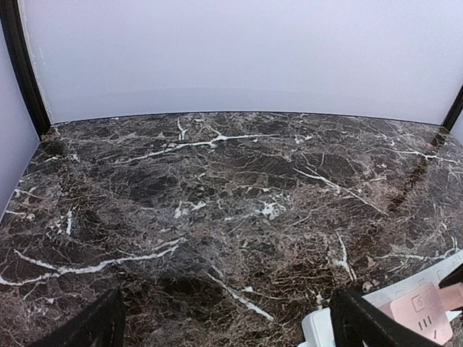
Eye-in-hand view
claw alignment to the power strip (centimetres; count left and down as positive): [-8.0, 11.6]
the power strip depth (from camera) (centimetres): 18.5
